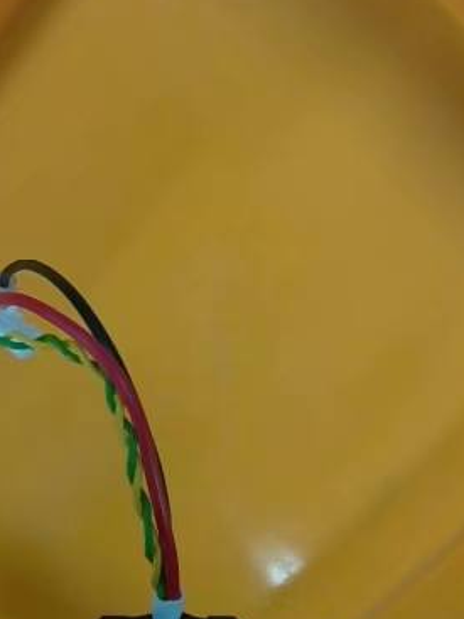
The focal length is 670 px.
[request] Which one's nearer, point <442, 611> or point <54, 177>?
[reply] point <54, 177>
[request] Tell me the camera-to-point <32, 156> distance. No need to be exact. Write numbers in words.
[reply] two hundred twenty-nine millimetres
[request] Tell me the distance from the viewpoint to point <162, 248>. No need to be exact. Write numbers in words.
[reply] two hundred forty-three millimetres
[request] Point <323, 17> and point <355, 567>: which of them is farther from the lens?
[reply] point <355, 567>
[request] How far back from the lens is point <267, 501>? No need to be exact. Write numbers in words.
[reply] two hundred eighty millimetres
